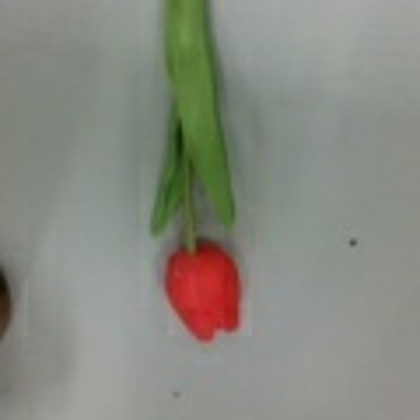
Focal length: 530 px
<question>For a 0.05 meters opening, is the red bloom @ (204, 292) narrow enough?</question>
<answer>yes</answer>
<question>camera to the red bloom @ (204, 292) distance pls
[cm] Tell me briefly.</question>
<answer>Along the camera's viewing axis, the red bloom @ (204, 292) is 22.8 centimeters out.</answer>
